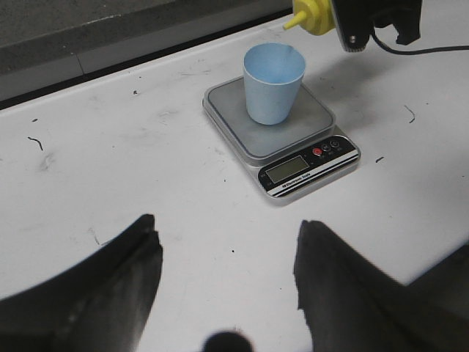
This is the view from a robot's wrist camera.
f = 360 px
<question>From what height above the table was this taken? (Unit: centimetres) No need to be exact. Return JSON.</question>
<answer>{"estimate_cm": 39}</answer>
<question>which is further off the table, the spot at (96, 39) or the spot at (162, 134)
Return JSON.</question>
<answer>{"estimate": "spot at (96, 39)"}</answer>
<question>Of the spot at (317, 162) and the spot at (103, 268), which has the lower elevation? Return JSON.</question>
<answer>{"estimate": "spot at (317, 162)"}</answer>
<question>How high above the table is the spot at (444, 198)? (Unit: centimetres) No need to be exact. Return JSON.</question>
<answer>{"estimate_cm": 0}</answer>
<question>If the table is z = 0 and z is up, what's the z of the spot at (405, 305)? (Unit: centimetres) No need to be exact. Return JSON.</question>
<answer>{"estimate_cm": 32}</answer>
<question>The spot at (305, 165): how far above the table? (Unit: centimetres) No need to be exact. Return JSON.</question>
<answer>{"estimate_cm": 2}</answer>
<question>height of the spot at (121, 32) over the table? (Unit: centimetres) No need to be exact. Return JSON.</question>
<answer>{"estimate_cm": 7}</answer>
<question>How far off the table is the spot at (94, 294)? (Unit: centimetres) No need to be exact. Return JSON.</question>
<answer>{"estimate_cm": 32}</answer>
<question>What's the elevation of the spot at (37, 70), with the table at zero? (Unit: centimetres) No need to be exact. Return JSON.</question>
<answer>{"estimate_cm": 4}</answer>
